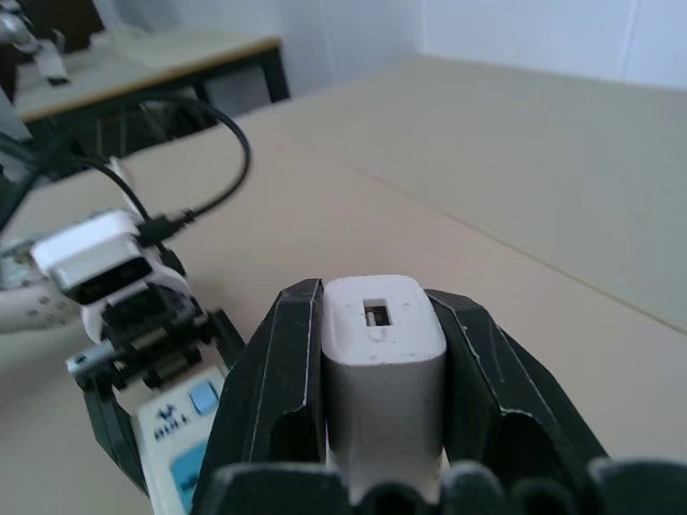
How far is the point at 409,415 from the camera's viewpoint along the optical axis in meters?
0.073

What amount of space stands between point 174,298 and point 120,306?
2.9 centimetres

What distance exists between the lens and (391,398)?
0.235ft

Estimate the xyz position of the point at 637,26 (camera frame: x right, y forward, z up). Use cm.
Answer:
(40.3, 56.6, 31.1)

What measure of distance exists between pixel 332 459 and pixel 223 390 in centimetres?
3.0

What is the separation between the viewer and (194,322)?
0.263 meters

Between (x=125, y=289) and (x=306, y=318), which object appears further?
(x=125, y=289)

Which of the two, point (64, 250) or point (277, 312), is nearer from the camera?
point (277, 312)

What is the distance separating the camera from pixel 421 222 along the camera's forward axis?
402mm

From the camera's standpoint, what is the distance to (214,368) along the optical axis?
0.252m

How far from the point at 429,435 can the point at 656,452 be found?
20.7 cm

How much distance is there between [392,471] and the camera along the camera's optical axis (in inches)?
3.10

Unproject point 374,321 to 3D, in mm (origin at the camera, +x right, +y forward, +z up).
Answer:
(7, 81, -12)

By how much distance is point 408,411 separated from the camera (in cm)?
7.3

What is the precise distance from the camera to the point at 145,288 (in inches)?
9.56

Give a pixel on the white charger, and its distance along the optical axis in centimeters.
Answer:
[383, 359], 7.0 centimeters

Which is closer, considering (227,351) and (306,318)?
(306,318)

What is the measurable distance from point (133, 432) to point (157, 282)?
82 mm
